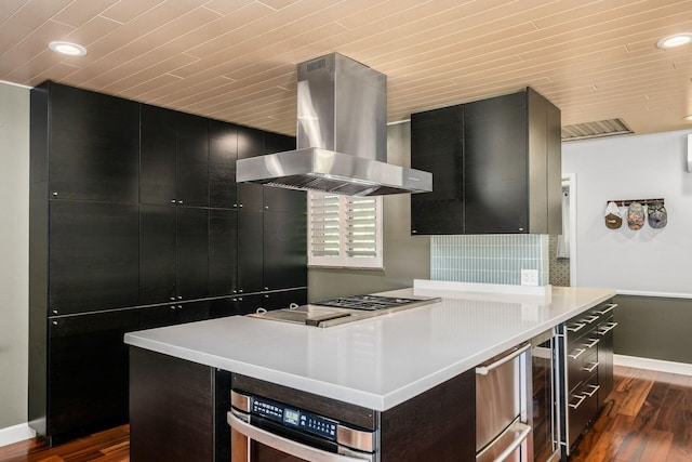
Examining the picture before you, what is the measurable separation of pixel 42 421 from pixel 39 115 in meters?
1.93

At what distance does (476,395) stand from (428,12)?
159 cm

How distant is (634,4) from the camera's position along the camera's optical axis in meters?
1.97

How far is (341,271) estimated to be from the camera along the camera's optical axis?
450 centimetres

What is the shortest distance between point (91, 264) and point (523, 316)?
8.87 feet

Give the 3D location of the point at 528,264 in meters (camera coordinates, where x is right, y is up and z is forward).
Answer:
(1.33, -0.25, 3.44)

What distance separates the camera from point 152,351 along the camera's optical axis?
1.87m

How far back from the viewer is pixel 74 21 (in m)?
2.12

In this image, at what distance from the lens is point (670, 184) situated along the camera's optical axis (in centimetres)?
437

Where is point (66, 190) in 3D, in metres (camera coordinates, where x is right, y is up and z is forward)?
(-1.79, 0.26, 3.01)

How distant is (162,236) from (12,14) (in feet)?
5.82

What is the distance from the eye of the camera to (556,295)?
129 inches

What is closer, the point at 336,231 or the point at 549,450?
the point at 549,450

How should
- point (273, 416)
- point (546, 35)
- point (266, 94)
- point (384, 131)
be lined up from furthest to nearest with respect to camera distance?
1. point (266, 94)
2. point (384, 131)
3. point (546, 35)
4. point (273, 416)

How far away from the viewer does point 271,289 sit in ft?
14.2

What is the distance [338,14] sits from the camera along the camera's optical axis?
206 centimetres

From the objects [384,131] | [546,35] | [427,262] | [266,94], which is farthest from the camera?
[427,262]

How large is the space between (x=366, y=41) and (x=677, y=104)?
259 centimetres

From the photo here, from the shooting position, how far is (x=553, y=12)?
2043 mm

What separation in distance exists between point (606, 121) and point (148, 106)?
371 cm

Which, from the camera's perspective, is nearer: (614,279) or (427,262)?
(427,262)

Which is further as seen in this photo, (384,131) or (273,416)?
(384,131)

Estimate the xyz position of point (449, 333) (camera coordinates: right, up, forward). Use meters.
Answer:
(0.44, -0.43, 1.98)
